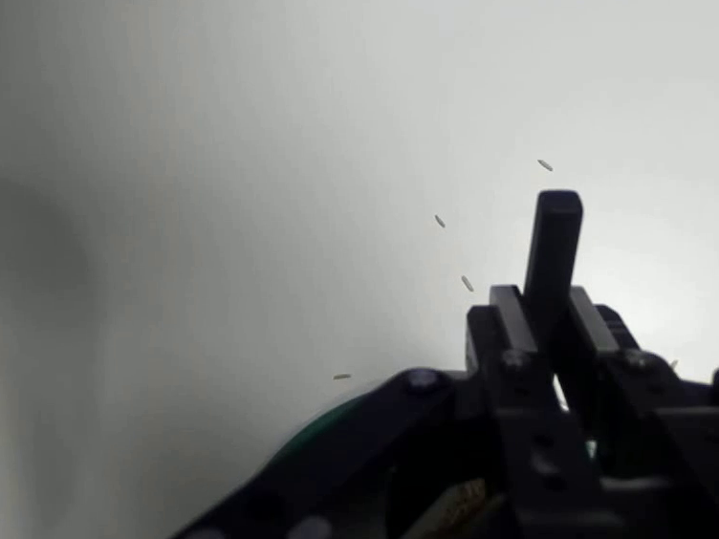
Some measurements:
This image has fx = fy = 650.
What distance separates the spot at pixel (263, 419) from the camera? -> ~11.1 inches
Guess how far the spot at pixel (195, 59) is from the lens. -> ~12.7 inches
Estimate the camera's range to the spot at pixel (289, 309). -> ~11.4 inches
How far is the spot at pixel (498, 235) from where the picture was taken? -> ~11.3 inches
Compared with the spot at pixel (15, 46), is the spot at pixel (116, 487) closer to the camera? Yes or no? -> yes
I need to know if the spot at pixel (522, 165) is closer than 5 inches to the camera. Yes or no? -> no
